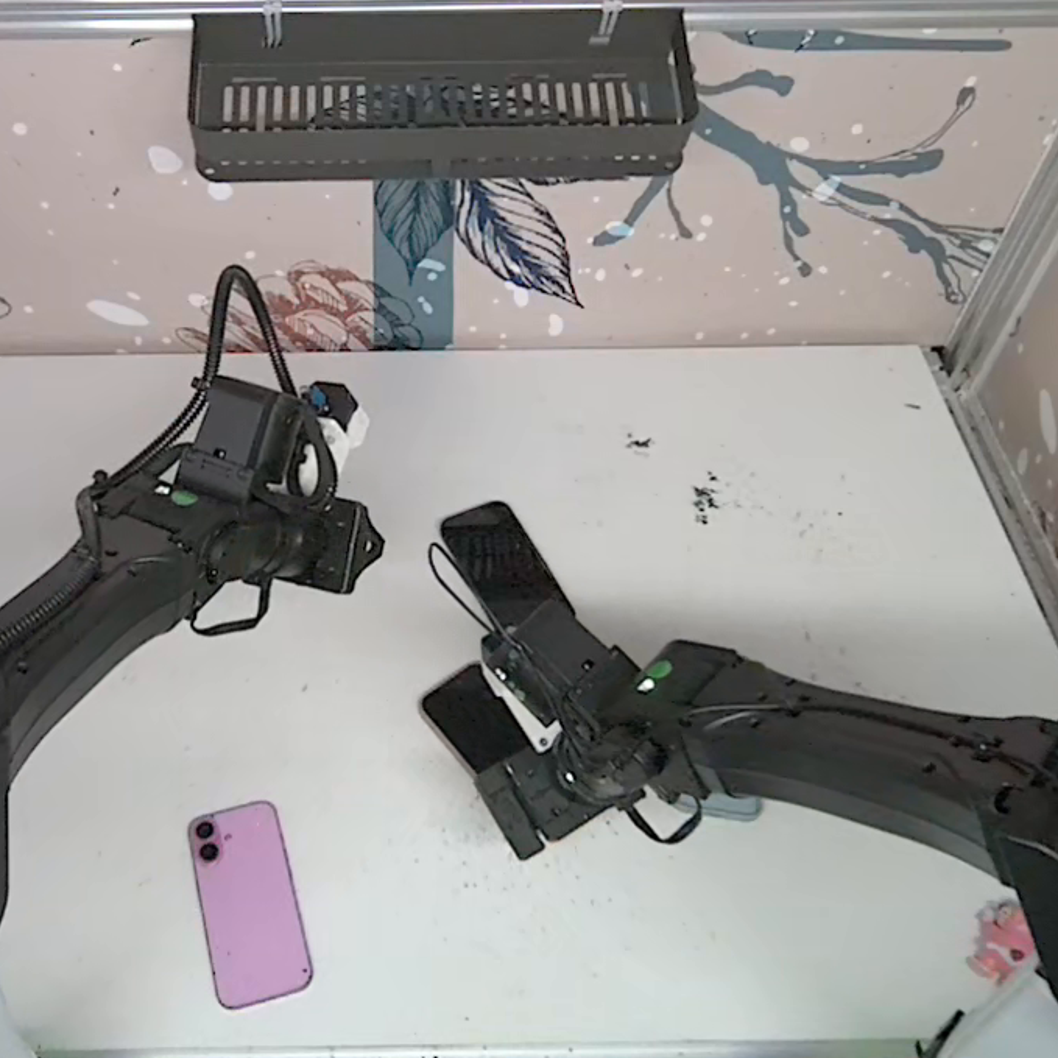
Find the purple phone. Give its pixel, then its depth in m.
(253, 934), 0.855 m
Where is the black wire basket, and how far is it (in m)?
(267, 100), 0.958 m
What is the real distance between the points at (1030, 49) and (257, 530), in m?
0.821
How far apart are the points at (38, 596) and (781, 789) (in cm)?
39.1
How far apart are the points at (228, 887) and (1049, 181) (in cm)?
98.7
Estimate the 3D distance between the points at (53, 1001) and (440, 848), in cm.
31.0
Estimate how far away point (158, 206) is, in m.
1.128
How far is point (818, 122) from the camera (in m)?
1.063
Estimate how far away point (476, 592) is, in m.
1.042
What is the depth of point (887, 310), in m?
1.223
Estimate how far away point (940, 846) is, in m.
0.515
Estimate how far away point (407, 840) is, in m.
0.900
